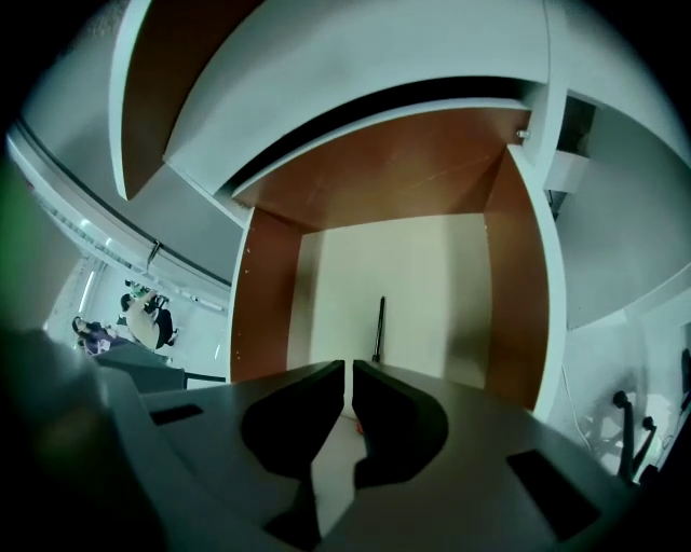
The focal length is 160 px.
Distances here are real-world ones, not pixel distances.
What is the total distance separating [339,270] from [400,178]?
5.26 inches

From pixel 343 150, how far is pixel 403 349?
200mm

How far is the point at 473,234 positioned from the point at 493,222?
1.13 inches

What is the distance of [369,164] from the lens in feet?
0.400

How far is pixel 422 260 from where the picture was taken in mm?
176

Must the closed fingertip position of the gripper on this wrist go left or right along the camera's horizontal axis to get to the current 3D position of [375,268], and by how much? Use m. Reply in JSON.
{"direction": "right", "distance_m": 0.039}

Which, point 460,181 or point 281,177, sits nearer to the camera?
point 460,181

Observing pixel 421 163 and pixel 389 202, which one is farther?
pixel 389 202

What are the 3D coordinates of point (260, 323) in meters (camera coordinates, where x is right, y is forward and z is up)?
(-0.119, 0.201, -0.059)

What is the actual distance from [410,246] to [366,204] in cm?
7.2

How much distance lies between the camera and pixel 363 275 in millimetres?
205

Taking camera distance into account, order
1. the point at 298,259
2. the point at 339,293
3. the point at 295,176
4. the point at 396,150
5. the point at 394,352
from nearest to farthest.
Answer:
the point at 396,150 → the point at 295,176 → the point at 394,352 → the point at 339,293 → the point at 298,259

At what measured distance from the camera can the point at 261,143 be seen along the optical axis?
9.8cm

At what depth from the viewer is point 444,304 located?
0.157 metres

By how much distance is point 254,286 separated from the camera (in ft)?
0.641

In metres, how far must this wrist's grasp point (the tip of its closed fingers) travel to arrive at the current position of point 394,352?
0.091

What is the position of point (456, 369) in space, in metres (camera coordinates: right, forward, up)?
(0.111, 0.140, -0.093)

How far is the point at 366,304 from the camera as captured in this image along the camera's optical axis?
195 millimetres

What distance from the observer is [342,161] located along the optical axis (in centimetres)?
12.1

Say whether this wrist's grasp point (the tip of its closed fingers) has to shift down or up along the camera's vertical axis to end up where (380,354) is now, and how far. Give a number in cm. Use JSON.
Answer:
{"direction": "down", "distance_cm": 3.2}

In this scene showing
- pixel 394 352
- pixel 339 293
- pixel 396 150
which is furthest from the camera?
pixel 339 293

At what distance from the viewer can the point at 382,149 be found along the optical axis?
10.5 cm

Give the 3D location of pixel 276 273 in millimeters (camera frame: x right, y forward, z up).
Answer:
(-105, 226, 10)

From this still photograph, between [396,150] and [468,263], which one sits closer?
[396,150]

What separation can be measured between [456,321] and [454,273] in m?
0.051

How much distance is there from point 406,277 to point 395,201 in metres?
0.087

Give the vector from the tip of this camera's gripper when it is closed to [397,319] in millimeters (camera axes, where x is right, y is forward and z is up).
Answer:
(61, 70, 9)
